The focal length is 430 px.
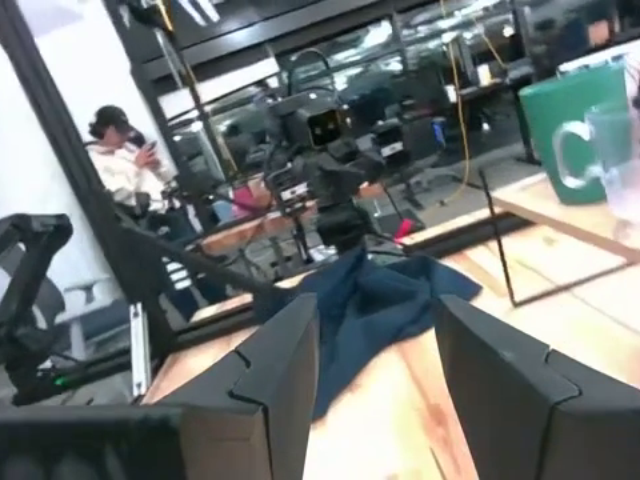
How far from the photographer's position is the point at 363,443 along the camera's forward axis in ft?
1.30

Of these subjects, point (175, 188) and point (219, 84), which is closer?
point (175, 188)

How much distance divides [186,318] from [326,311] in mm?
356

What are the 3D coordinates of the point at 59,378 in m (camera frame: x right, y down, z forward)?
(-0.451, 0.240, 0.779)

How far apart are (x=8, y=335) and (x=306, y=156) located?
57.7 centimetres

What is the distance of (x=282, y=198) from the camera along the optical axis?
0.52m

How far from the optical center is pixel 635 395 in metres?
0.06

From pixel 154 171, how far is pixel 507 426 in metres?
2.77

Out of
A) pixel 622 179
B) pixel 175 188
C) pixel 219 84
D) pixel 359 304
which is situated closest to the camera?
pixel 622 179

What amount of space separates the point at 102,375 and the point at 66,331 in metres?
1.64

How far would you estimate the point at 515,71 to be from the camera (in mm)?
3949

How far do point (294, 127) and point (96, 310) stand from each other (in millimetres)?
2033

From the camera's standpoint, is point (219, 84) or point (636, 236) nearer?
point (636, 236)

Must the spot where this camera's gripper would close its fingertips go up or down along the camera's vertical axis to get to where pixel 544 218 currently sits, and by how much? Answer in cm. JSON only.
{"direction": "up", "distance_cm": 3.7}

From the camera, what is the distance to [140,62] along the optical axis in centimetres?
316.2

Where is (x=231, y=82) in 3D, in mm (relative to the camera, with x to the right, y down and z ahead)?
(-731, -1316, 3649)

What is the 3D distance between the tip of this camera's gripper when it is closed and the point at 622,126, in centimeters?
23.8

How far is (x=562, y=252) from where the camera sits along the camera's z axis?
597mm

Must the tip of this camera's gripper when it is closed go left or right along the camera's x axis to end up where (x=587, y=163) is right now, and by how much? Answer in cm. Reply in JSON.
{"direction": "right", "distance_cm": 16.9}

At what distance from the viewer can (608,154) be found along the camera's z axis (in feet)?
0.85

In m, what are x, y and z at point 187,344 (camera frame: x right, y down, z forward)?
(-0.226, 0.179, 0.760)

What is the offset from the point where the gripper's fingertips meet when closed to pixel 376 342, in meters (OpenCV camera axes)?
(0.053, 0.107, 0.420)

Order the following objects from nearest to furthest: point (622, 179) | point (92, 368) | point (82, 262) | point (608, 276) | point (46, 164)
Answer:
point (622, 179)
point (608, 276)
point (92, 368)
point (82, 262)
point (46, 164)

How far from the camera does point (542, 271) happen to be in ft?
1.87

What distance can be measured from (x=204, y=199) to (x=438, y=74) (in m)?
2.88

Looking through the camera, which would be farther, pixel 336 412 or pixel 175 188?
pixel 175 188

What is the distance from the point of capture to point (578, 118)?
30.1 centimetres
